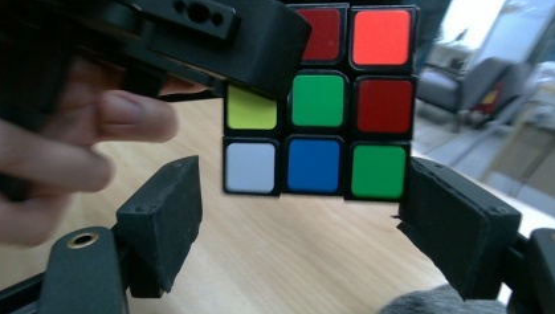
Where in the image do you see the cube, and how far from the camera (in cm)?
(318, 102), 8.6 cm

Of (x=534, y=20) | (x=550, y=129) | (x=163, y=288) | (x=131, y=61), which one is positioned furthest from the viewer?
(x=534, y=20)

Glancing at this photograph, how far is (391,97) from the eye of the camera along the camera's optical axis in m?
0.078

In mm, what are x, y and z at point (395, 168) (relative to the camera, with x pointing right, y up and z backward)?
(39, -4, -96)

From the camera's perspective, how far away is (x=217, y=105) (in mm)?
508

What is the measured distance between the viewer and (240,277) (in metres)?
0.215

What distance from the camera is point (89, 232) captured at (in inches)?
2.95

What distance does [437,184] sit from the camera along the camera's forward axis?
93 millimetres

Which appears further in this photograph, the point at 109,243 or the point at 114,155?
the point at 114,155

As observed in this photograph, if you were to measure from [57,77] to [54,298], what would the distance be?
0.067 meters

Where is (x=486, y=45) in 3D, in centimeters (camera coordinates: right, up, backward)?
(265.6, 141.2, -362.1)

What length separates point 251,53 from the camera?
61 mm

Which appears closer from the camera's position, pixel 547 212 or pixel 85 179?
pixel 85 179

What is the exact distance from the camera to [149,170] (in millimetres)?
307

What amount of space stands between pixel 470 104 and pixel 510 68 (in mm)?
487

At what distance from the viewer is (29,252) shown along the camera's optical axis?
199mm

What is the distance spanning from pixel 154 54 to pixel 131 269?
0.084 metres

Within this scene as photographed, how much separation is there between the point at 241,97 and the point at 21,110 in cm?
7.0
